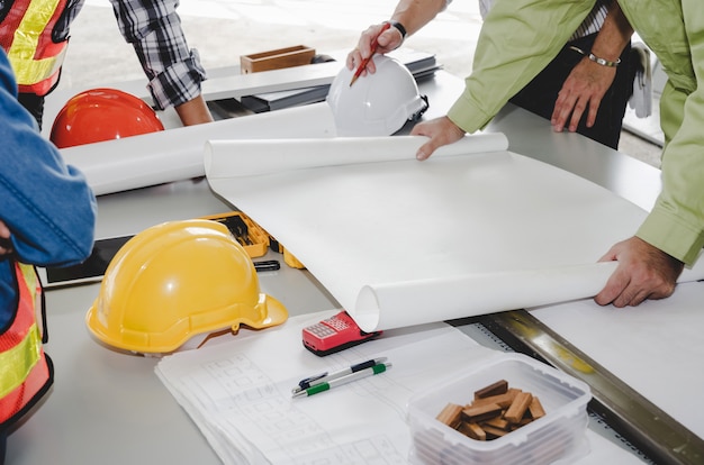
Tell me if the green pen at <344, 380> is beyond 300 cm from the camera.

No.

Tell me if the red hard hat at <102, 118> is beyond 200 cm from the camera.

Yes.

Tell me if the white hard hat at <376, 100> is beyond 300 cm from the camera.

No.

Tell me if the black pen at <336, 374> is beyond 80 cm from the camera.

Yes.

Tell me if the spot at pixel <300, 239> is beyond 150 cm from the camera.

Yes.

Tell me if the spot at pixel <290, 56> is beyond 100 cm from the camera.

Yes.

